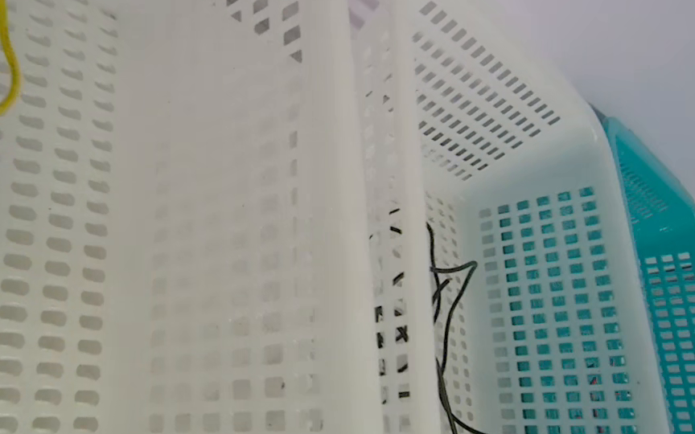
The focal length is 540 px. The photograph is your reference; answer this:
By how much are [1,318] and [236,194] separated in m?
0.099

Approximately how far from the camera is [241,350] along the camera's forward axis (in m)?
0.189

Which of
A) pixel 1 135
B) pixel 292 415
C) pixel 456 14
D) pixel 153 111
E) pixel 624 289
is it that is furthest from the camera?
pixel 624 289

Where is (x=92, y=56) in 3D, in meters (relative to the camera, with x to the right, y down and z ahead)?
(-0.119, -0.070, 0.237)

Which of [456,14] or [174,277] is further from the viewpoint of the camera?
[456,14]

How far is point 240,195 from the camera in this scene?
0.207 metres

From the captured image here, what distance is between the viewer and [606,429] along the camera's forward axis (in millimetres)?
393

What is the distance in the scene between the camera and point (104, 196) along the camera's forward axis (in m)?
0.223

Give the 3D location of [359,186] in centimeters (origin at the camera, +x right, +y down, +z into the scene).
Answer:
(0.2, -0.9, 19.4)

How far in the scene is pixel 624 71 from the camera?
1.505 feet

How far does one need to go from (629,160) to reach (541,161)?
0.118 metres

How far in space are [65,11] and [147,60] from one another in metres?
0.041

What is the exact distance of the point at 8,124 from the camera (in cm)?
19.9

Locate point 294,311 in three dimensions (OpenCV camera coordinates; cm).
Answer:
(-1.9, 3.0, 18.3)

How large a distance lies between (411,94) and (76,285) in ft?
0.518

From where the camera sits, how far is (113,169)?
230 mm

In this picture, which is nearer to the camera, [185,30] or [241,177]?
[241,177]

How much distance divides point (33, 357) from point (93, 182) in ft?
0.250

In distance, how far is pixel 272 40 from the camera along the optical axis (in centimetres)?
21.9

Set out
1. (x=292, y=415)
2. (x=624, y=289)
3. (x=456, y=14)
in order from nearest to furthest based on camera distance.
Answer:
(x=292, y=415)
(x=456, y=14)
(x=624, y=289)

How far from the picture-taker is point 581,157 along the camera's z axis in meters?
0.449

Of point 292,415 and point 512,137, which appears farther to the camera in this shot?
point 512,137

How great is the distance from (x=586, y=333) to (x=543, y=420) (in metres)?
0.063
